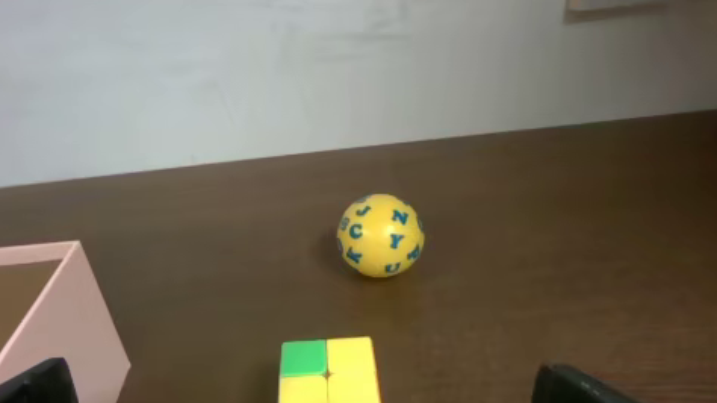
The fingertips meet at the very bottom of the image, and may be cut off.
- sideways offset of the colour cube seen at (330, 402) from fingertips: right: 0.009 m
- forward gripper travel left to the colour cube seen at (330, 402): 0.102 m
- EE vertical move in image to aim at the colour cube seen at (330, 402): down
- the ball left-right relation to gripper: right
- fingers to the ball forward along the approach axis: 0.246 m
